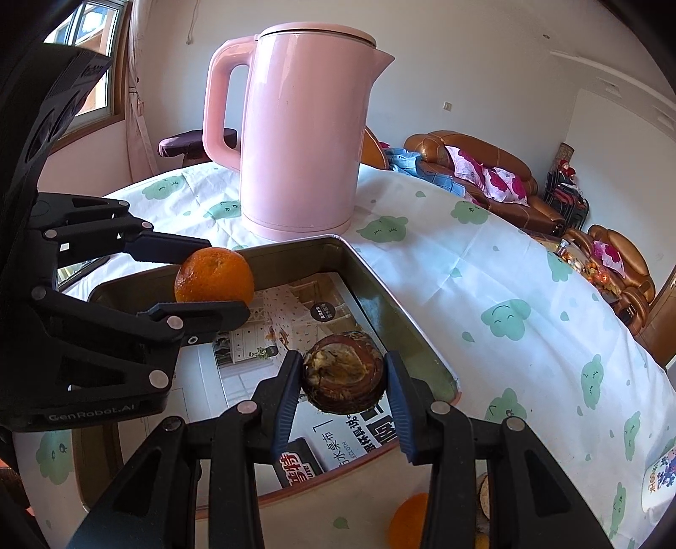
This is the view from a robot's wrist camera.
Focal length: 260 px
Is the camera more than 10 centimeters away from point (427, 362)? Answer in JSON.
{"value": true}

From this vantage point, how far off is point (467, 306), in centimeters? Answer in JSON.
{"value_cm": 23.7}

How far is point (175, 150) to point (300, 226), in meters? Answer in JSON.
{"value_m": 1.725}

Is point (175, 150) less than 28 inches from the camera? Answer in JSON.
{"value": false}

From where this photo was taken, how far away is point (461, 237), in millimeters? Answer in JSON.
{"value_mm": 273}

